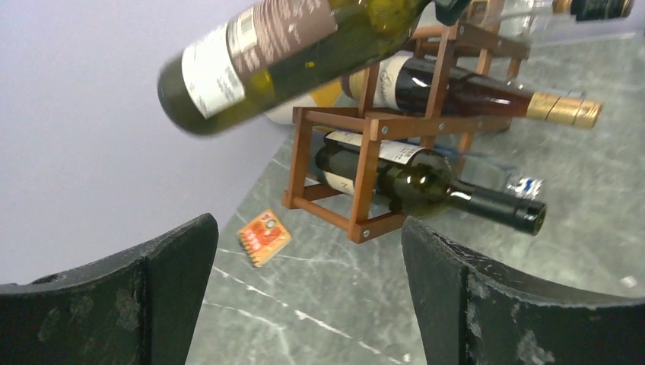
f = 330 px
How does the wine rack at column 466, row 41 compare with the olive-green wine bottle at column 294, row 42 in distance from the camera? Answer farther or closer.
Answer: Farther.
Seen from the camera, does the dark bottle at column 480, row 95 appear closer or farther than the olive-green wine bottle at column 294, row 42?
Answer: Farther.
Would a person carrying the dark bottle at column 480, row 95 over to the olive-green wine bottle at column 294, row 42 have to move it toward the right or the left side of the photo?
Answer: Left.
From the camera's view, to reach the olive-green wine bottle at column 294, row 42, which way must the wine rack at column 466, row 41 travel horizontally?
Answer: Left.
